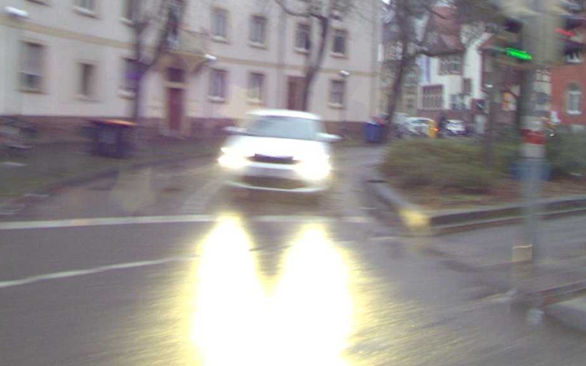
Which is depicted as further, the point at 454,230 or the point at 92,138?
the point at 92,138

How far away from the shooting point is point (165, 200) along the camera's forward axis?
10.5 meters

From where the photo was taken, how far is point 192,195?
443 inches

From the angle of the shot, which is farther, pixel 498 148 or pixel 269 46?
pixel 269 46

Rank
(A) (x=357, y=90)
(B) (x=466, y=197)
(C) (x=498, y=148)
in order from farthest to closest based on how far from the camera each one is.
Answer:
(A) (x=357, y=90)
(C) (x=498, y=148)
(B) (x=466, y=197)

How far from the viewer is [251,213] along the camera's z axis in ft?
32.2

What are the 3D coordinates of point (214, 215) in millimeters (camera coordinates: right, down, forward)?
(-1143, 456, 9206)

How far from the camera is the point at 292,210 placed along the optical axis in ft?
34.3

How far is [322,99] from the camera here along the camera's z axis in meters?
38.1

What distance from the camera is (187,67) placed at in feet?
97.6

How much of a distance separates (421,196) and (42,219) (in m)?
6.23

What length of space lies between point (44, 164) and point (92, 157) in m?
2.53

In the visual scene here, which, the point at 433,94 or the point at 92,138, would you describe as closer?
the point at 92,138

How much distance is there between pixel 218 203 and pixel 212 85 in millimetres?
22656

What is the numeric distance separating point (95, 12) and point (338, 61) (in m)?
18.2

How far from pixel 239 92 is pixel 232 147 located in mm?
22177

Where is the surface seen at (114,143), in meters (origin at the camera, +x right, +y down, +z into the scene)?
(-5.20, -1.09, 17.96)

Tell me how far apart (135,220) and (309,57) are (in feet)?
79.1

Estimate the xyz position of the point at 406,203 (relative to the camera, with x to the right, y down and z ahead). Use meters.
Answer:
(1.74, 0.29, 10.23)

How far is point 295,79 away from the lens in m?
37.1

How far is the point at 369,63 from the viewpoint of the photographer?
40213 millimetres

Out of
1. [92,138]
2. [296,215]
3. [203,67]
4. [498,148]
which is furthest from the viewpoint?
[203,67]

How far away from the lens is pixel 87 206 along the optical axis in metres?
9.82
